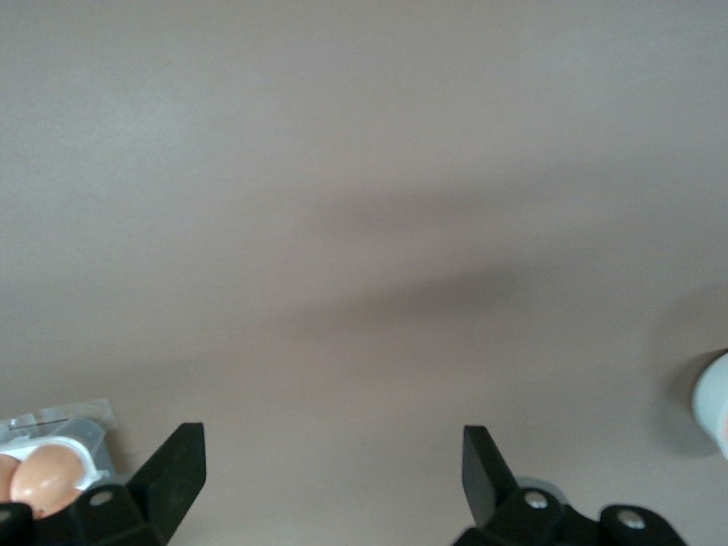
**I want to know how far the point at (399, 253) is from the camera.
A) 6.7in B) 14.2in**
B)

**Between the point at (329, 352) and the point at (140, 26), which is further from where the shot was taken?
A) the point at (329, 352) B) the point at (140, 26)**
A)

**does the point at (313, 48) exceed 30in in distance from the camera
A) Yes B) No**
B)

**does the camera sit more than 10in from the point at (642, 402)
A) Yes B) No**
A)

**Let me check the distance from the point at (329, 352) to the point at (399, 253).
A) 1.6in B) 4.1in C) 1.0in D) 2.6in**
B)

**The point at (642, 402) and the point at (64, 184): distance?
A) 21.0in B) 10.9in C) 40.5in**
A)

**how far away is the point at (64, 184) from the camera in this shot
A) 27.9in B) 12.8in C) 60.6in D) 5.9in**
B)

**If I'm looking through this camera, how far away is the point at (29, 387)?
A) 29.6in B) 14.3in**
B)

